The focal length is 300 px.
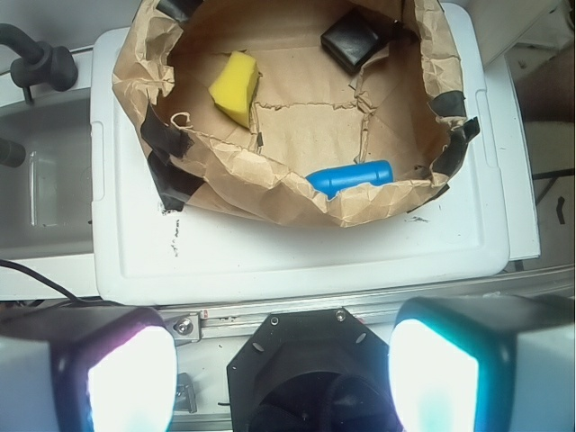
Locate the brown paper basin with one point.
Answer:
[271,184]

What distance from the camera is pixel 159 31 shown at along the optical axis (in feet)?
0.68

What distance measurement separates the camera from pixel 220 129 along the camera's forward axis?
299mm

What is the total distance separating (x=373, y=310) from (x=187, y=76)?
307 millimetres

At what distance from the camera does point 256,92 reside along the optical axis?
304 mm

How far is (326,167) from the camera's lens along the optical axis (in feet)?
0.96

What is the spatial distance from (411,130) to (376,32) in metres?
0.11

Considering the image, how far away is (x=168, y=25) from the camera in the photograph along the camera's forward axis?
21.0 cm

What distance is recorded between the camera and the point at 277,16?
297mm

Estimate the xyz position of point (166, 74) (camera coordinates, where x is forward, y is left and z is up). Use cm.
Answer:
(21.2, 7.8, 10.7)

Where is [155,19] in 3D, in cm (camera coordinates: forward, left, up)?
(20.5, 8.6, 14.6)

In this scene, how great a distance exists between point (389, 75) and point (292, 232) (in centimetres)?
18.4

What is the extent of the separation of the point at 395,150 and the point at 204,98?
0.20 metres

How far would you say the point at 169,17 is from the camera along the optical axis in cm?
20.9

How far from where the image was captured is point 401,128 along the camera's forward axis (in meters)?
0.28
